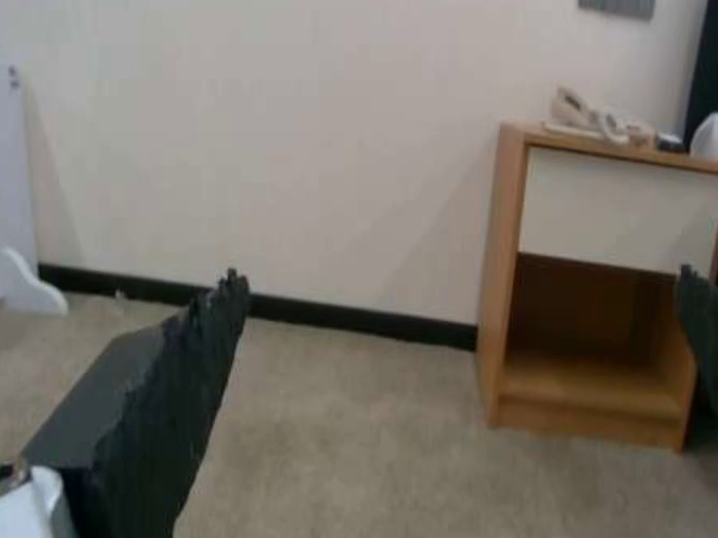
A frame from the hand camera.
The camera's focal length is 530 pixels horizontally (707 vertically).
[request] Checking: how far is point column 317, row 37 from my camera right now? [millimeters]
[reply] 1211
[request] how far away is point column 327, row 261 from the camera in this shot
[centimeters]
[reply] 131.3
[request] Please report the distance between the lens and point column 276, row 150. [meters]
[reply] 1.274
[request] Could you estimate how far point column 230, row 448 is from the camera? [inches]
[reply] 35.9
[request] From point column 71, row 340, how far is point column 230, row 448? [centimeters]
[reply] 49.2
